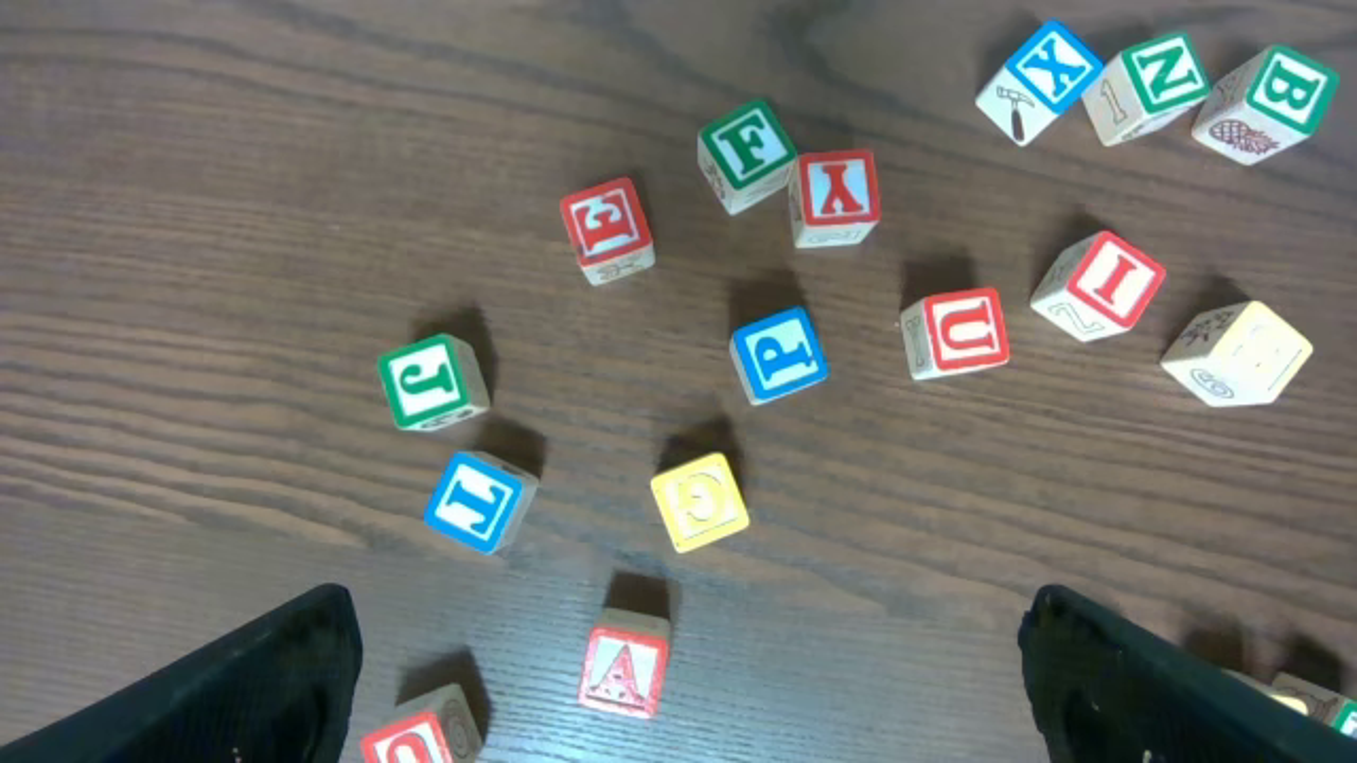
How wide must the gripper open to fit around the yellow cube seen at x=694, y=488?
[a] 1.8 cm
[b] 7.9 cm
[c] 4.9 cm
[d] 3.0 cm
[d]
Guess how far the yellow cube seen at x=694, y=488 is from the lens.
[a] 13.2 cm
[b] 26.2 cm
[b]
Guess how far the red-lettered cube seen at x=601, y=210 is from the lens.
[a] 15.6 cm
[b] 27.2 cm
[b]
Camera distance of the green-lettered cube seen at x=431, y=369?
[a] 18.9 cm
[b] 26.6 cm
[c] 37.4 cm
[b]
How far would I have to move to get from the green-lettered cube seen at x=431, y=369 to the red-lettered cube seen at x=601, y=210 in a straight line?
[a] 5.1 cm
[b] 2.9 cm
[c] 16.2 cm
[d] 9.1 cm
[d]
